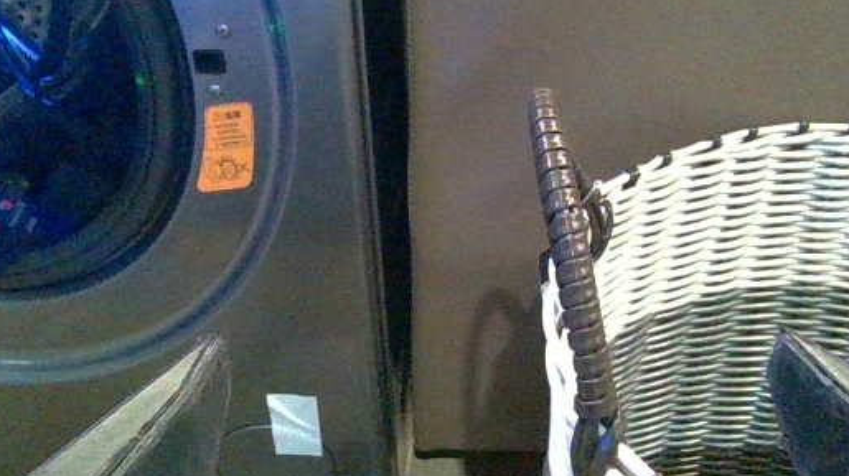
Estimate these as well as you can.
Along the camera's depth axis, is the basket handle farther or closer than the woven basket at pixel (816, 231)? closer
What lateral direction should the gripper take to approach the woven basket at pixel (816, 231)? right
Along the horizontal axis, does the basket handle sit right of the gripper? yes
